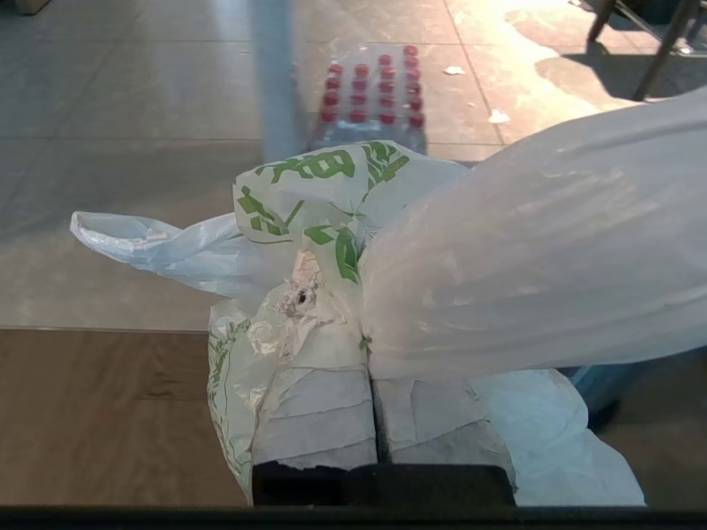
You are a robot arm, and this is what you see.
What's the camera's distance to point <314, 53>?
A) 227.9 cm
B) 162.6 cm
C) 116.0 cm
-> B
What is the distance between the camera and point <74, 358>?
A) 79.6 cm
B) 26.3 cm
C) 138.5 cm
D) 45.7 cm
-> A
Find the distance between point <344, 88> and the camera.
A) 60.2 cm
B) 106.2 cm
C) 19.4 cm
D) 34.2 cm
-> B
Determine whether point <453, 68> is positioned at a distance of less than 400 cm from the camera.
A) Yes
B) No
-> A
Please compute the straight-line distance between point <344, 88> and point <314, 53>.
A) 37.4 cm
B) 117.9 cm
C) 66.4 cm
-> C
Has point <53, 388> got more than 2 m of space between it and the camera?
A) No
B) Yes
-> A
